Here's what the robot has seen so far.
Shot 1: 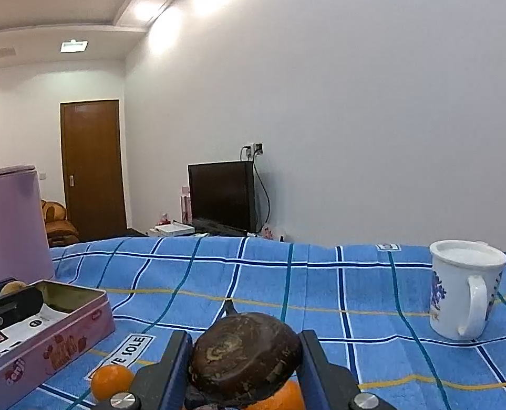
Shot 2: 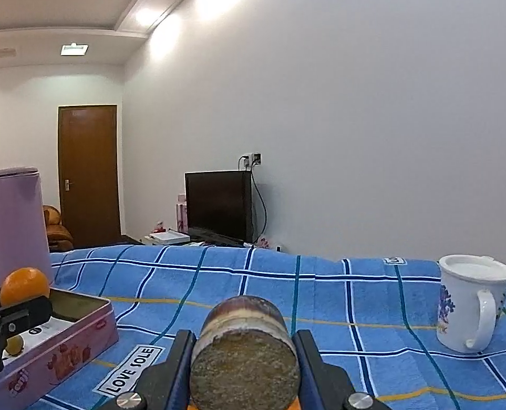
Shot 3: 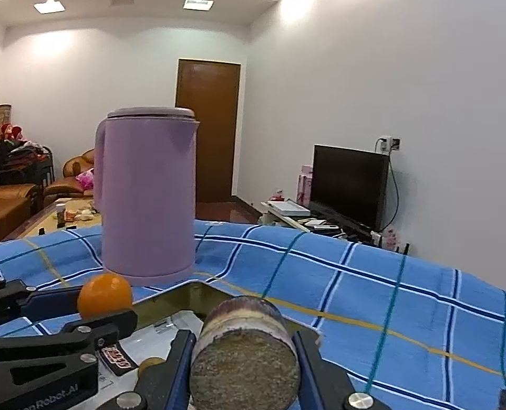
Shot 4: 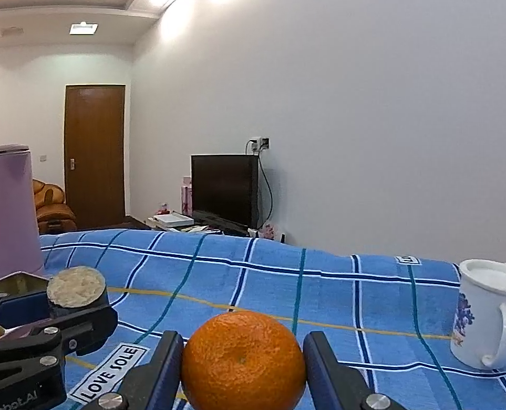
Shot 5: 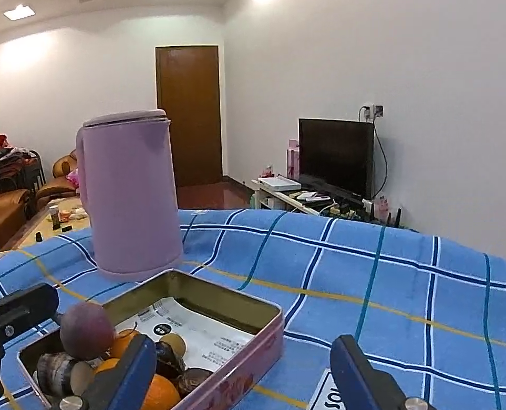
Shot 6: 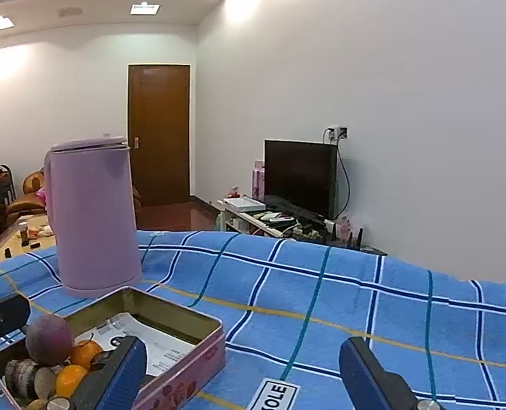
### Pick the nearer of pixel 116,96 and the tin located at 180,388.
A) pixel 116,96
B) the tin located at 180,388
B

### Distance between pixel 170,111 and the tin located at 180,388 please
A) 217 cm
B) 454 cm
B

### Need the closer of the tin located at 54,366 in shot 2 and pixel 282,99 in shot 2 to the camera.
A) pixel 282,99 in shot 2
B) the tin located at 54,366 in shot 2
B

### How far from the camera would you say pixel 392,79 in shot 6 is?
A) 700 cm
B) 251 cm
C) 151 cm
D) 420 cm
C

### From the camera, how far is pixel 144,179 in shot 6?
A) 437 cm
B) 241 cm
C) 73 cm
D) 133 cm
A

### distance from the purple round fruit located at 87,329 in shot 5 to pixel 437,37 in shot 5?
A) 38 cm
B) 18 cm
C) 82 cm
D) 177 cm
D

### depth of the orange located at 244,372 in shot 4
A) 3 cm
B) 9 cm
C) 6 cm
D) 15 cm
B

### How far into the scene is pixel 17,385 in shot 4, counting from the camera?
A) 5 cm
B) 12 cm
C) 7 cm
C

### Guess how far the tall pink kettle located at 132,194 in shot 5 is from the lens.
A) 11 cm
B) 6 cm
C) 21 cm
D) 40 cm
D

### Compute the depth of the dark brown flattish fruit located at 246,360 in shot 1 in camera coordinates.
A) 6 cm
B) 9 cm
B

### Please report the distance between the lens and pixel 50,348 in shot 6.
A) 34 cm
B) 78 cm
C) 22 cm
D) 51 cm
C

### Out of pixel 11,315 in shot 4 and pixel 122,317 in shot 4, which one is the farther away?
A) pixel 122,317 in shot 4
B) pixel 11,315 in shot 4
A

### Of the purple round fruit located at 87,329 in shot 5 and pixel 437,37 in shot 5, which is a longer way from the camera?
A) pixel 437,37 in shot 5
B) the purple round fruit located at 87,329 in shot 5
A

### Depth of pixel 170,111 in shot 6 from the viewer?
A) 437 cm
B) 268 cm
A

